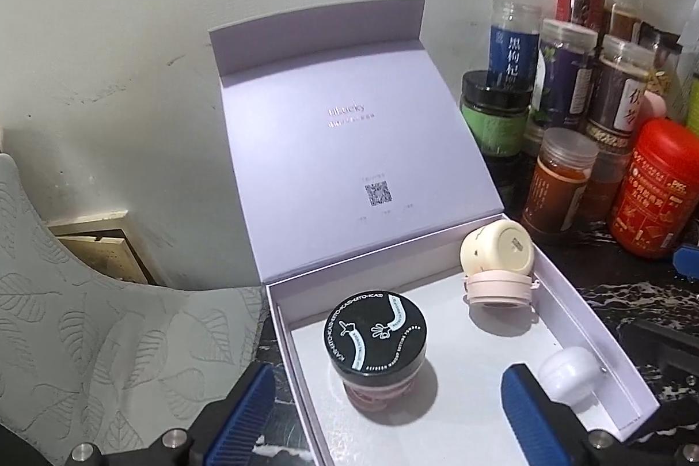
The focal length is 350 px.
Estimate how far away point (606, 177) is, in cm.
34.1
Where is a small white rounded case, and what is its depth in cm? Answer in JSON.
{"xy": [568, 373], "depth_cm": 21.9}
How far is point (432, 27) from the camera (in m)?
0.365
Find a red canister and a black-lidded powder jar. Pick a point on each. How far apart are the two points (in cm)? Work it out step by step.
Red canister: pixel (660, 188), depth ≈ 29.3 cm
Black-lidded powder jar: pixel (376, 349), depth ≈ 21.9 cm
Offset across the image ≈ 33.1 cm
Depth offset = 29.3 − 21.9 = 7.4 cm
Straight-line distance = √(offset across the image² + depth offset²) = √(33.1² + 7.4²) = 33.9 cm
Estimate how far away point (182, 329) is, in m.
0.633
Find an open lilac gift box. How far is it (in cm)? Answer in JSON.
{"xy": [603, 337], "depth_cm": 23.5}
